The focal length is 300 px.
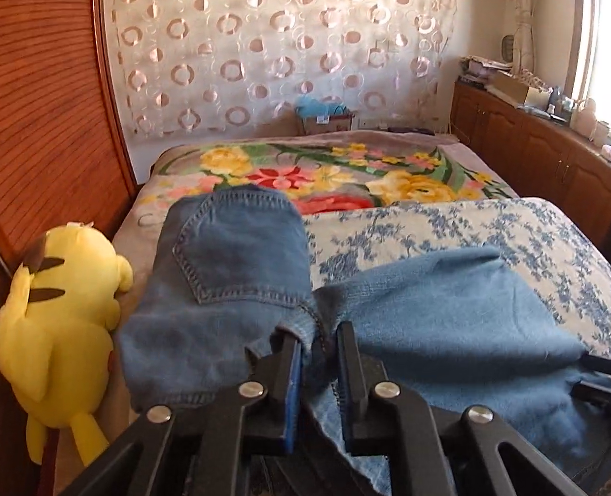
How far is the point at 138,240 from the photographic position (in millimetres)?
736

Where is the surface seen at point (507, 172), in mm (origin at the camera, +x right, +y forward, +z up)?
(1252, 1556, 480)

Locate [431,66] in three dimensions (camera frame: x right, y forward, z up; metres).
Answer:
(0.862, 1.728, 1.284)

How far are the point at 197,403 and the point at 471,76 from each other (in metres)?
2.396

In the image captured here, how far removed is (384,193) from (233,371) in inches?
35.77

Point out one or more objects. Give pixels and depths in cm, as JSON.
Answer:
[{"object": "pants", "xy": [227, 270], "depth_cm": 25.1}]

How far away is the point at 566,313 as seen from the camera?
0.266 m

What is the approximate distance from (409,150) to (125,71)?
1802 mm

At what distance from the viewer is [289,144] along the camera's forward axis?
1.273m

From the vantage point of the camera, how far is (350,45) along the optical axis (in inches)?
64.59

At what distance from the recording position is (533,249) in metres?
0.355

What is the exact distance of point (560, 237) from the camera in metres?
0.375

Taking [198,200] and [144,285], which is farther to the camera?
[144,285]

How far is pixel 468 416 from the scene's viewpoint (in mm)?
61

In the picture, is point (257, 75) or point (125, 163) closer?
point (125, 163)

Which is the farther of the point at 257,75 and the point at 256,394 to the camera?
the point at 257,75

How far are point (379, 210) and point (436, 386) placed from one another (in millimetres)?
294

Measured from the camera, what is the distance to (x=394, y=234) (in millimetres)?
384
